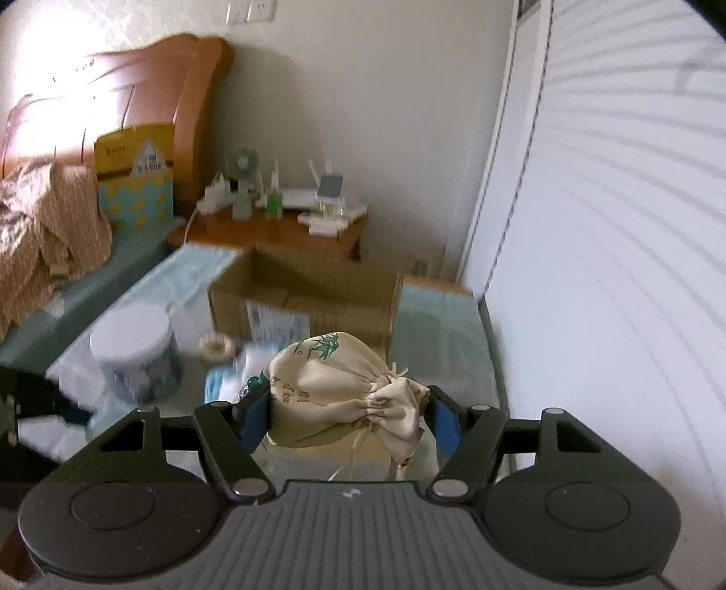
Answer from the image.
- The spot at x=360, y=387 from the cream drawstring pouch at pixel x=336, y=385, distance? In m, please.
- It comes to 0.009 metres.
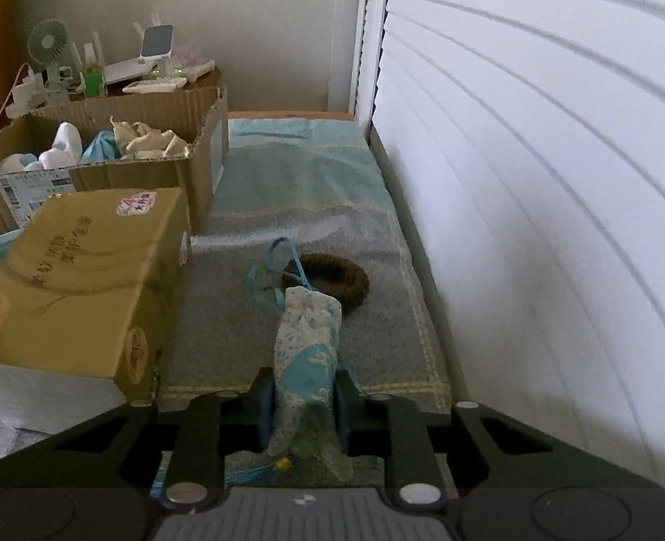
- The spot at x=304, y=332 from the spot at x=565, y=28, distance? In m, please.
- It comes to 0.158 metres.
